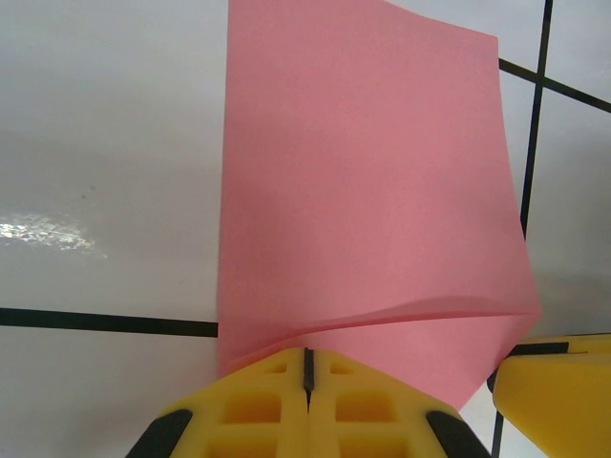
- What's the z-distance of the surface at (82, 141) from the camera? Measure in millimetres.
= 89
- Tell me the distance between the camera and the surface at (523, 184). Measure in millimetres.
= 138
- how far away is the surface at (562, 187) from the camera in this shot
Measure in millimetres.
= 145
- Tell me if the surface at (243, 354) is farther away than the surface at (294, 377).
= Yep
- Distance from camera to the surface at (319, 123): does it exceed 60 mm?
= Yep
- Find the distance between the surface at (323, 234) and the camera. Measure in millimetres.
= 111
